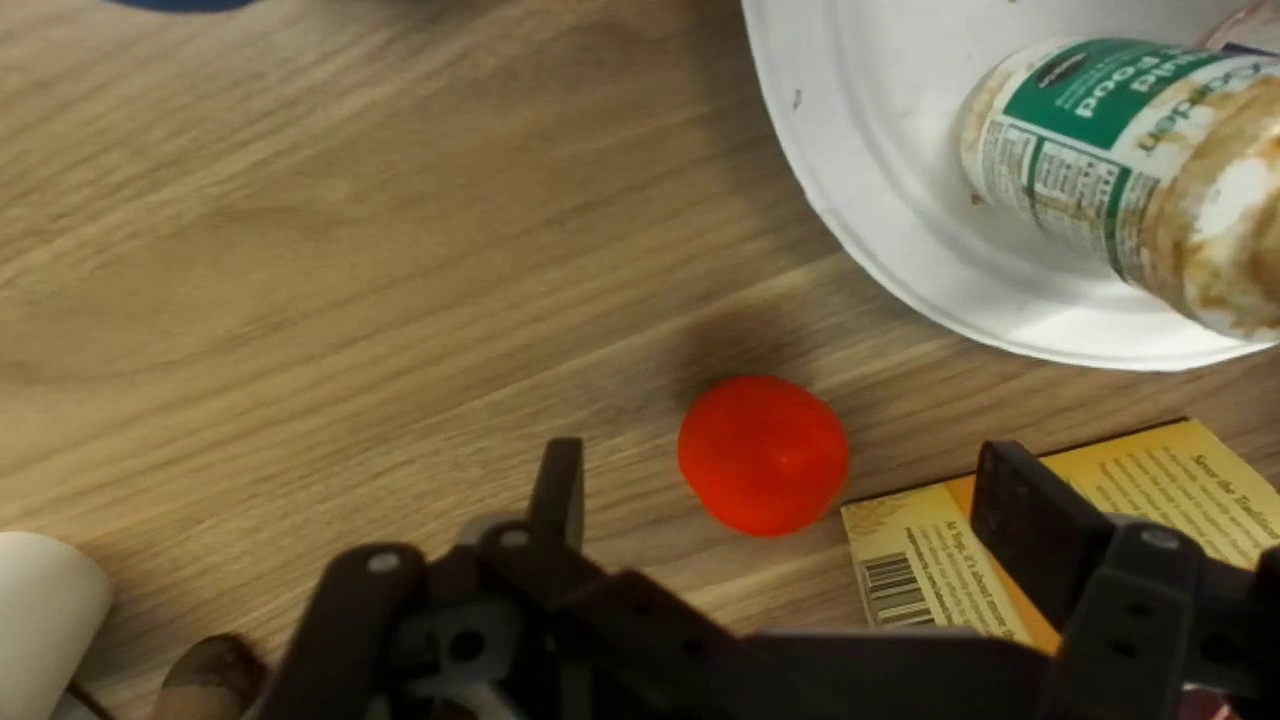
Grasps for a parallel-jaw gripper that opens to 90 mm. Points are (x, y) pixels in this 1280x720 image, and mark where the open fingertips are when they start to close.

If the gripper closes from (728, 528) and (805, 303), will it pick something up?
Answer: Yes

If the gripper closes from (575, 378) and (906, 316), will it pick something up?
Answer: No

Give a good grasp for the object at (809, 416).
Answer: [[611, 420], [893, 426]]

